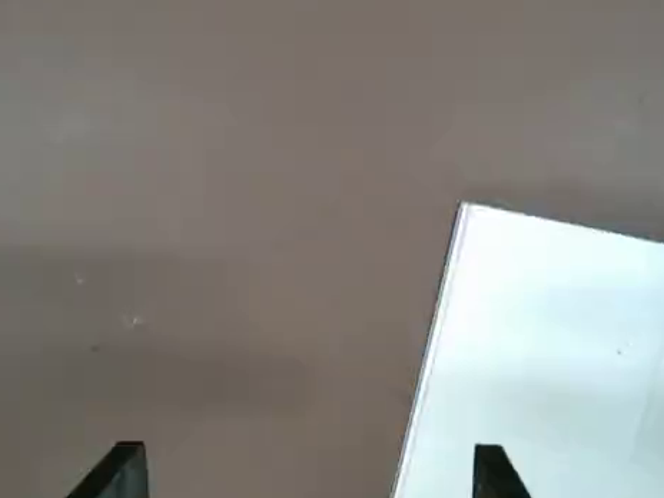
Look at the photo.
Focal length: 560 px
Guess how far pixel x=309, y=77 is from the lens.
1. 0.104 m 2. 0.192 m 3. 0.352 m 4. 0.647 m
3
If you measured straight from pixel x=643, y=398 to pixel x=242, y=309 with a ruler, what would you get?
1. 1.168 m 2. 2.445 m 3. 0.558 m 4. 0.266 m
4
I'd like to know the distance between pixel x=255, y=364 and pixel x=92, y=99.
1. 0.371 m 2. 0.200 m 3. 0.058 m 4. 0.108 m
2
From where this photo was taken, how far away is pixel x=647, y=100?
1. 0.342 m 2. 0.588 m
1
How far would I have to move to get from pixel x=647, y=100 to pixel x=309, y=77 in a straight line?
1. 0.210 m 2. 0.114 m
1
